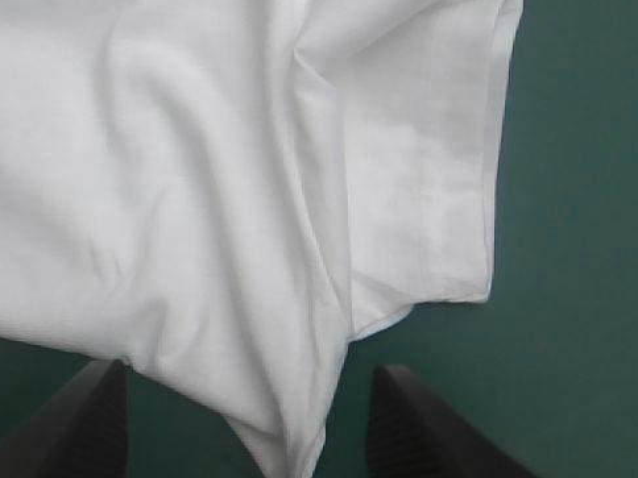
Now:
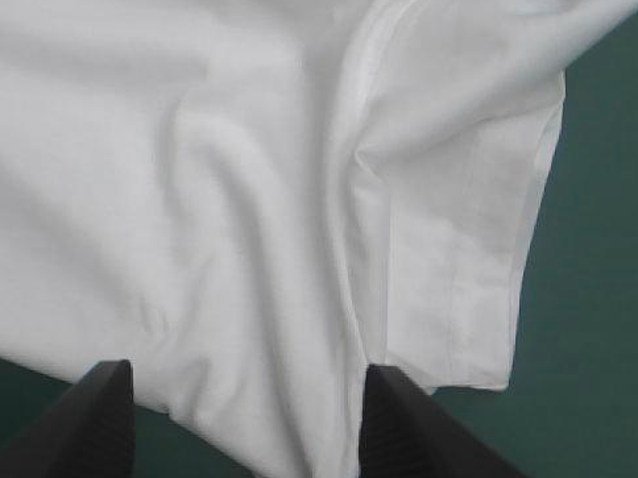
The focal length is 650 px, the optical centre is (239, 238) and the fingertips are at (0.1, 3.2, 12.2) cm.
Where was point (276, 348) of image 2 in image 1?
[235, 282]
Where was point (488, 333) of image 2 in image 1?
[462, 242]
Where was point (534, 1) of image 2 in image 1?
out of view
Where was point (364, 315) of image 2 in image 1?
[322, 230]
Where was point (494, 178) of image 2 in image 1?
[453, 70]
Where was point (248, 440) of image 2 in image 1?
[213, 380]
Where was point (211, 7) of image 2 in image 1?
out of view
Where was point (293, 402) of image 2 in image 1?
[256, 334]
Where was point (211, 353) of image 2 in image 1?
[168, 295]
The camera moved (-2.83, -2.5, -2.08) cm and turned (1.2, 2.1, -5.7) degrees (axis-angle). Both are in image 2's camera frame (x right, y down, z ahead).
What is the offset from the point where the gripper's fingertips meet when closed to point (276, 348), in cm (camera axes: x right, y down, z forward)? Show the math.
Match in image 1: (235, 282)
Lens distortion: small
With the camera's turn undone = (235, 282) rotated by (-1.2, -2.1, 5.7) degrees = (206, 294)
Disparity in x = 206 − 276 = -70 px
Pixels from centre = 206 − 239 = -33 px
Depth = (focal length × move right − pixels from centre × move ahead) / disparity = (650 × (-2.83) − (-33) × (-2.08)) / (-70) = (-1839.5 − 68.64) / (-70) = -1908.14 / (-70) = 27.3 cm
Right of the camera = (x − centre x) × depth / focal length = (276 − 239) × 27.3 / 650 = 1.6 cm
Down from the camera = (y − centre y) × depth / focal length = (348 − 238) × 27.3 / 650 = 4.6 cm
Offset = (right, down, depth) − fingertips = (1.6, 4.6, 27.3) − (0.1, 3.2, 12.2) = (1.5, 1.4, 15.1) cm
Between the fingers? no
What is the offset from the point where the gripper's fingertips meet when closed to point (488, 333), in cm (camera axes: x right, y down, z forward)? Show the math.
Match in image 1: (462, 242)
Lens distortion: small
With the camera's turn undone = (462, 242) rotated by (-1.2, -2.1, 5.7) degrees = (434, 276)
Disparity in y = 276 − 333 = -57 px
Pixels from centre = 276 − 238 = 38 px
Depth = (focal length × move down − pixels from centre × move ahead) / disparity = (650 × (-2.5) − 38 × (-2.08)) / (-57) = (-1625 − (-79.04)) / (-57) = -1545.96 / (-57) = 27.1 cm
Right of the camera = (x − centre x) × depth / focal length = (488 − 239) × 27.1 / 650 = 10.4 cm
Down from the camera = (y − centre y) × depth / focal length = (333 − 238) × 27.1 / 650 = 4.0 cm
Offset = (right, down, depth) − fingertips = (10.4, 4.0, 27.1) − (0.1, 3.2, 12.2) = (10.3, 0.8, 14.9) cm
Between the fingers? no
